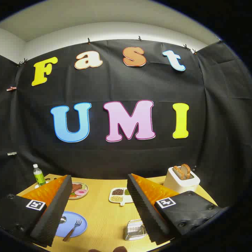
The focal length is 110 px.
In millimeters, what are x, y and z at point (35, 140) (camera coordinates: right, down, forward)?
(-757, 142, 744)

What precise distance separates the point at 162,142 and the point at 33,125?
1.043 metres

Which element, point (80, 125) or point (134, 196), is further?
point (80, 125)

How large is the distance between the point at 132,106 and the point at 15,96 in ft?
3.724

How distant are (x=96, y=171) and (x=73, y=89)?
742 mm

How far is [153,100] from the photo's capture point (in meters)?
0.790

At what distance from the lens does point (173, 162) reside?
0.816 metres

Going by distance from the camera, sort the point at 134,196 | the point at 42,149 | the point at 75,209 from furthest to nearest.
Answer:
the point at 42,149 → the point at 75,209 → the point at 134,196

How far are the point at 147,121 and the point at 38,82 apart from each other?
99.6cm

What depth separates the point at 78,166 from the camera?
2.542 feet

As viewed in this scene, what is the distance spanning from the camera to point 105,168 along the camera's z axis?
0.785m

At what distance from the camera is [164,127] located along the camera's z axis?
2.623ft

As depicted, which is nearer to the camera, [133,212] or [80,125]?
[133,212]

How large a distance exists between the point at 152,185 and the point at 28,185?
133.3 cm

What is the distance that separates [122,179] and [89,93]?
30.69 inches

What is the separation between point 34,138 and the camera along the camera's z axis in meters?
0.743

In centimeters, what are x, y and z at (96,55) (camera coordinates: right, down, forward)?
(-19.6, -67.1, 75.4)

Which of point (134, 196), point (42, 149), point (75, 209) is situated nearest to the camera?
point (134, 196)

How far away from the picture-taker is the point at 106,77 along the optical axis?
2.516ft

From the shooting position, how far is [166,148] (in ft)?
2.646

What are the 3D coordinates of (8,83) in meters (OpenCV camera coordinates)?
(-1.169, -0.566, 0.631)

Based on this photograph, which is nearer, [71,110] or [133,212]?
[133,212]

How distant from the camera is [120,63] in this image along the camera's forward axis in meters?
0.768
